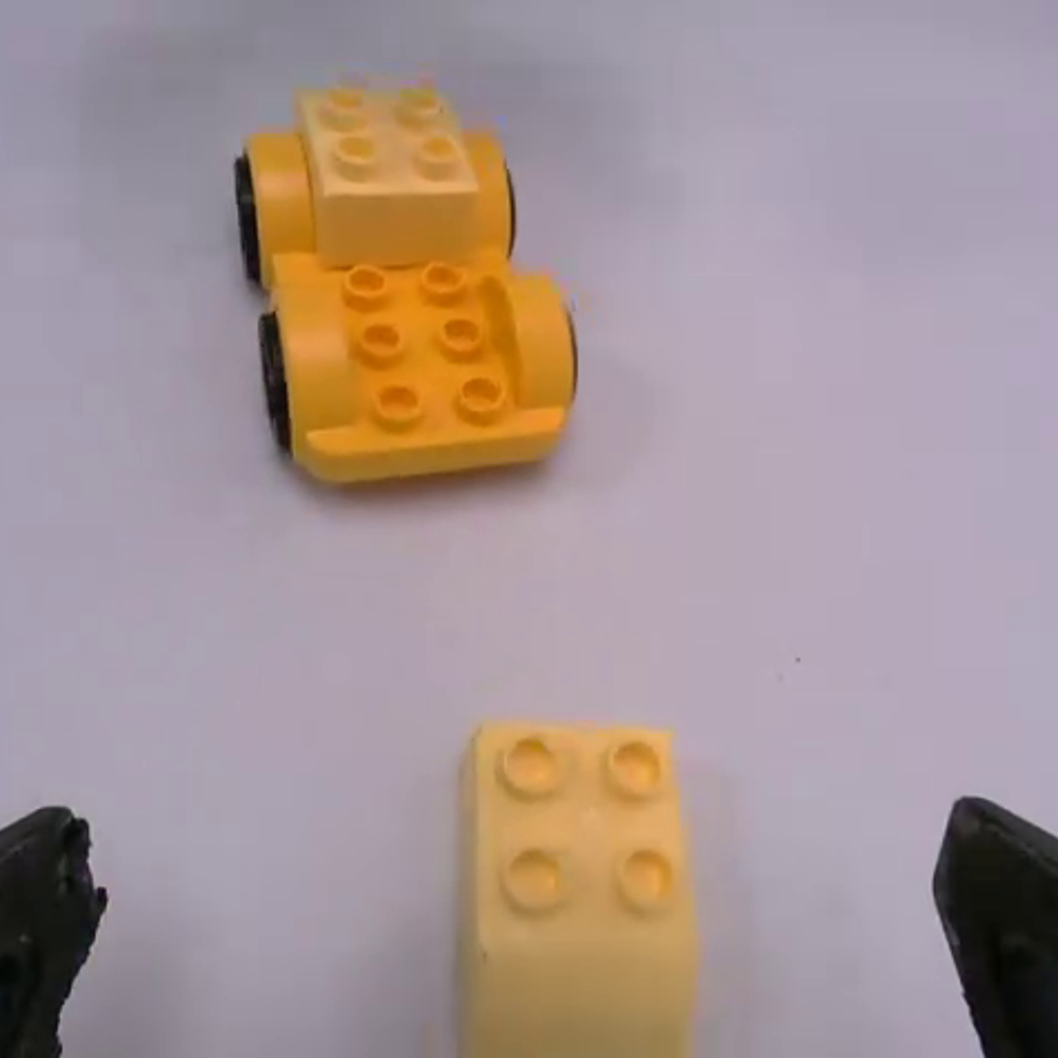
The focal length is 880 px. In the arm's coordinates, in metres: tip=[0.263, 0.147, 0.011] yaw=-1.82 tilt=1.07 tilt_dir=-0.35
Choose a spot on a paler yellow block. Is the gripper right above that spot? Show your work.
Paler yellow block: at (579, 934)
Where the gripper would land: (473, 916)
Error right in the image: about 0.015 m
Error up in the image: about -0.001 m
Image right, in the arm's axes = (cos(yaw), sin(yaw)) = (cos(-1.82), sin(-1.82)) = (-0.247, -0.969)
Image up, in the arm's axes = (-sin(yaw), cos(yaw)) = (0.969, -0.247)
Move = error right * image right + error up * image up = 0.015 * (-0.247, -0.969) + (-0.001) * (0.969, -0.247) = (-0.005, -0.014) m
Target = tip + move = (0.263, 0.147) + (-0.005, -0.014) = (0.258, 0.133) m
Length of the move = sqrt((-0.005)^2 + (-0.014)^2) = 0.015 m
Lined up (within 0.02 m)? 0.015 < 0.02, so yes
